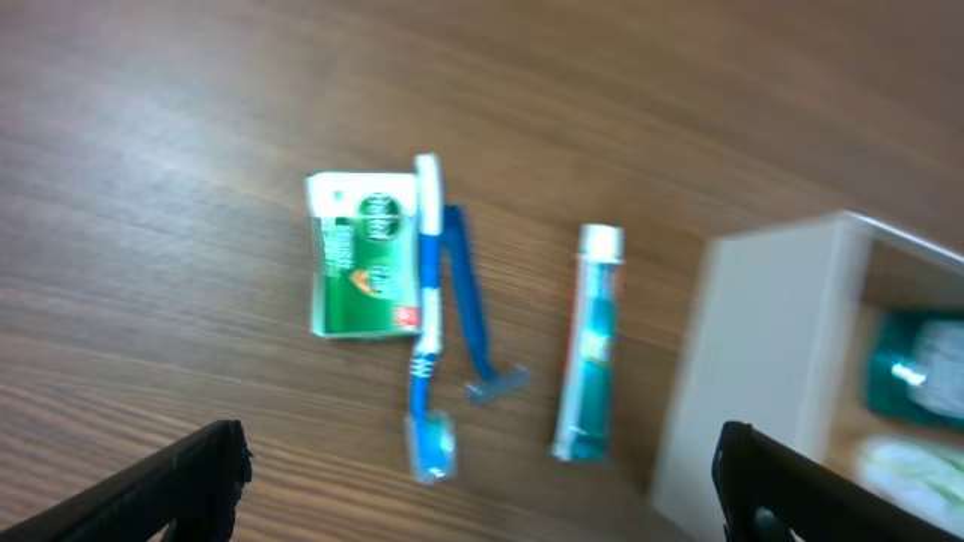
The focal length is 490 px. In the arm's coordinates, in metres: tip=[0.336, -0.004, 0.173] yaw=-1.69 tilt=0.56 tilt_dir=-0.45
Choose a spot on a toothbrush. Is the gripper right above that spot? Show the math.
Toothbrush: at (430, 428)
Where the gripper would land: (415, 353)
Offset right in the picture ≈ 0.009 m
Offset up in the picture ≈ -0.042 m
Picture right, in the arm's axes = (cos(yaw), sin(yaw)) = (cos(-1.69), sin(-1.69)) = (-0.119, -0.993)
Picture up, in the arm's axes = (-sin(yaw), cos(yaw)) = (0.993, -0.119)
Move = offset right × picture right + offset up × picture up = 0.009 × (-0.119, -0.993) + (-0.042) × (0.993, -0.119) = (-0.043, -0.004) m
Target = tip + move = (0.336, -0.004) + (-0.043, -0.004) = (0.293, -0.008) m
Length of the move = √((-0.043)² + (-0.004)²) = 0.043 m
Lined up (within 0.02 m)? 0.043 ≥ 0.02, so no
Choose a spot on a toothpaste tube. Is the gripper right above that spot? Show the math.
Toothpaste tube: at (580, 444)
Where the gripper would land: (415, 353)
Offset right in the picture ≈ 0.100 m
Offset up in the picture ≈ -0.056 m
Picture right, in the arm's axes = (cos(yaw), sin(yaw)) = (cos(-1.69), sin(-1.69)) = (-0.119, -0.993)
Picture up, in the arm's axes = (-sin(yaw), cos(yaw)) = (0.993, -0.119)
Move = offset right × picture right + offset up × picture up = 0.100 × (-0.119, -0.993) + (-0.056) × (0.993, -0.119) = (-0.068, -0.093) m
Target = tip + move = (0.336, -0.004) + (-0.068, -0.093) = (0.268, -0.097) m
Length of the move = √((-0.068)² + (-0.093)²) = 0.115 m
Lined up (within 0.02 m)? 0.115 ≥ 0.02, so no
